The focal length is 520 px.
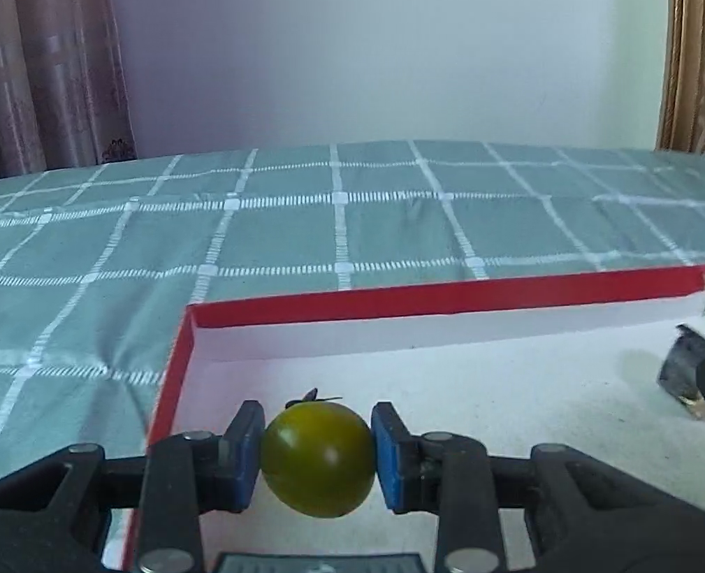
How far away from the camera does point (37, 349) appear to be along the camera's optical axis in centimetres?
26.4

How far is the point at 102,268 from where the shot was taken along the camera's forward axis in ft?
1.14

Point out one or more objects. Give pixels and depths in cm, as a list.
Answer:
- red tray [446, 295]: 26.0 cm

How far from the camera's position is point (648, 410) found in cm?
22.2

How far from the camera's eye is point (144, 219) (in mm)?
411

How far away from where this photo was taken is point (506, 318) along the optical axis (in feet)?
0.88

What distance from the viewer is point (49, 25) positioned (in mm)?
894

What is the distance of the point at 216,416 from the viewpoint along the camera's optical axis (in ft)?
0.74

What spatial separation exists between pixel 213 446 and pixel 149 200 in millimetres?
388

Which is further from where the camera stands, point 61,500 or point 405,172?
point 405,172

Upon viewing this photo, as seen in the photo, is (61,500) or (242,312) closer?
(61,500)

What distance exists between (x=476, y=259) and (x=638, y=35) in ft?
2.85

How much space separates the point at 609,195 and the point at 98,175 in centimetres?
54.2

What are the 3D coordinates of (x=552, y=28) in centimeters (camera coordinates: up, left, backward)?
(51.8, -41.1, -90.9)

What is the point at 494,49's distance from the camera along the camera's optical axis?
96.1 cm

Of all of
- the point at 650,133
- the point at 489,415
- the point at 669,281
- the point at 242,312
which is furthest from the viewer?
the point at 650,133

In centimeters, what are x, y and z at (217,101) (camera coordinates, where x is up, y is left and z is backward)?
(43.1, 30.9, -113.0)

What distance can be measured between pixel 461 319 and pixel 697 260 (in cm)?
24.2
